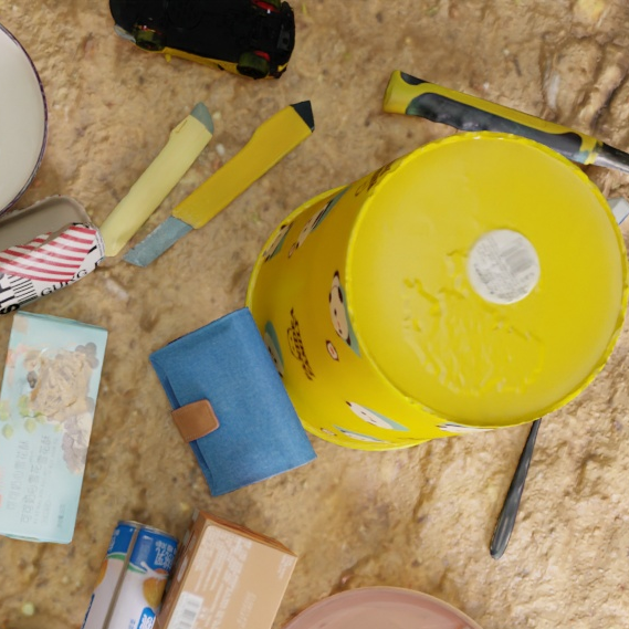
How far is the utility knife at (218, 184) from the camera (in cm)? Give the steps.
Edges: (130, 263), (312, 107)
True span parallel to the image plane ~ 19.8 cm
Apparent span = sqrt((312 - 130)**2 + (263 - 107)**2) = 240 px
Focal length ~ 1010 px
Depth = focal length * true span / apparent span = 1010 * 19.8 / 240 = 83.3 cm
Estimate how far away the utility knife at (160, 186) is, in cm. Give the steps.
Edges: (209, 111), (104, 249)
True span parallel to the image plane ~ 14.2 cm
Apparent span = sqrt((209 - 104)**2 + (249 - 111)**2) = 173 px
Depth = focal length * true span / apparent span = 1010 * 14.2 / 173 = 82.9 cm
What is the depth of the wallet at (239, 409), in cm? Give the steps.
Edges: (198, 328), (267, 479)
True span parallel to the image plane ~ 13.2 cm
Apparent span = sqrt((267 - 198)**2 + (479 - 328)**2) = 166 px
Depth = focal length * true span / apparent span = 1010 * 13.2 / 166 = 80.3 cm
